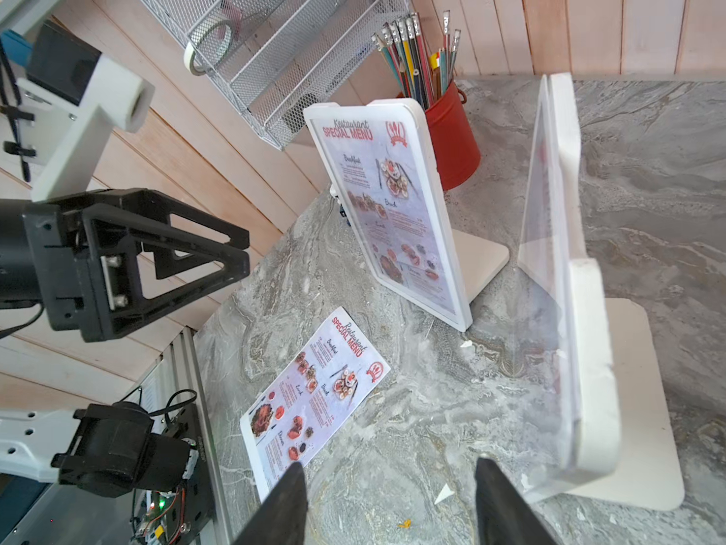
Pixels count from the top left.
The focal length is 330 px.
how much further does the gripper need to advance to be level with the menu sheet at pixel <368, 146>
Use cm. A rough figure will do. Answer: 24
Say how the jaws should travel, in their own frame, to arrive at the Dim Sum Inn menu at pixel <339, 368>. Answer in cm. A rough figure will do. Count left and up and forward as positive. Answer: (7, -19, 28)
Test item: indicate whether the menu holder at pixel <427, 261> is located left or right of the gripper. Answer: right
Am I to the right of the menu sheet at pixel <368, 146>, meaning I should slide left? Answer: Yes
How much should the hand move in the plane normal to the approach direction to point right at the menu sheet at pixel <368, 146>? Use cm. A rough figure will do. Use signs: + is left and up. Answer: (2, 7)
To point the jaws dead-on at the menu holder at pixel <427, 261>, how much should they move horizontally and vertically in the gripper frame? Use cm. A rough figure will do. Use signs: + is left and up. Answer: (-3, -3)
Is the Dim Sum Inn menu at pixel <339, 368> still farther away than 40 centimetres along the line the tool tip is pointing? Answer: No
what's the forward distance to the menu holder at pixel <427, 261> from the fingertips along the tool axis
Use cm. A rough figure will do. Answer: 24
